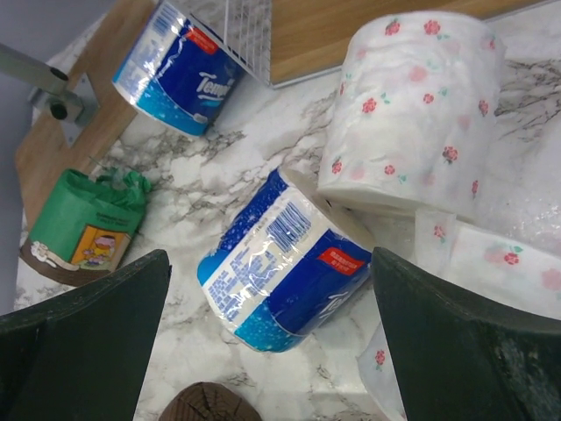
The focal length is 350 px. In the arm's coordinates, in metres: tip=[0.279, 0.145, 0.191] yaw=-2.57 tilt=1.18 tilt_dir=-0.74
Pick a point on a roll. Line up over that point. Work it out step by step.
Roll: at (291, 259)
Spot straight below the gripper: (350, 270)
Error right in the picture ≈ -0.033 m
Error up in the picture ≈ 0.007 m
Picture right, in the arm's axes = (cos(yaw), sin(yaw)) = (cos(-2.57), sin(-2.57)) = (-0.841, -0.541)
Picture up, in the arm's axes = (-sin(yaw), cos(yaw)) = (0.541, -0.841)
Move = error right × picture right + error up × picture up = -0.033 × (-0.841, -0.541) + 0.007 × (0.541, -0.841) = (0.032, 0.012) m
Goal = tip + move = (0.279, 0.145) + (0.032, 0.012) = (0.311, 0.157) m
Distance to move = √(0.032² + 0.012²) = 0.034 m
Lined up before the move (within 0.02 m)? 0.034 ≥ 0.02, so no
